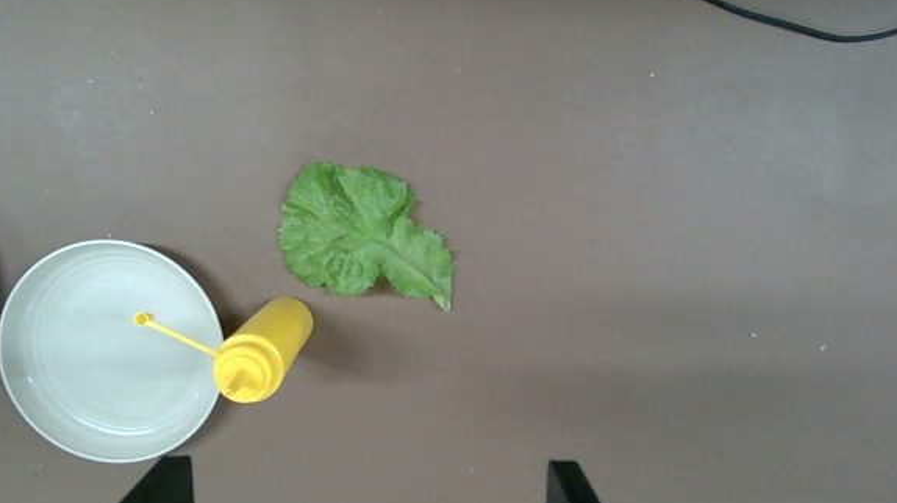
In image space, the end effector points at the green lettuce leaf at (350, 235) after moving up.
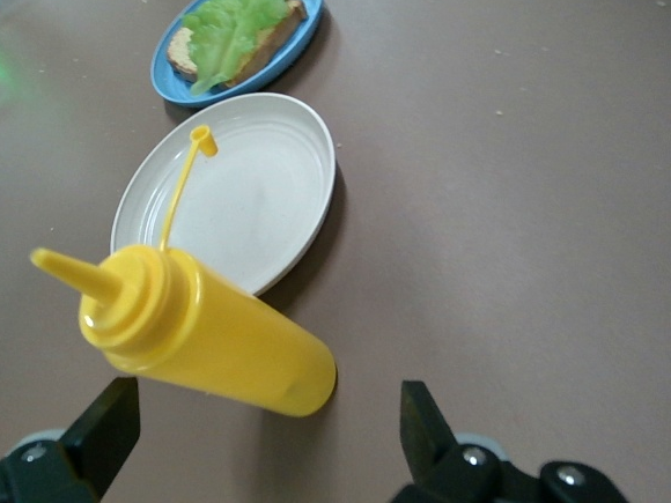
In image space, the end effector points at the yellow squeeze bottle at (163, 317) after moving up.
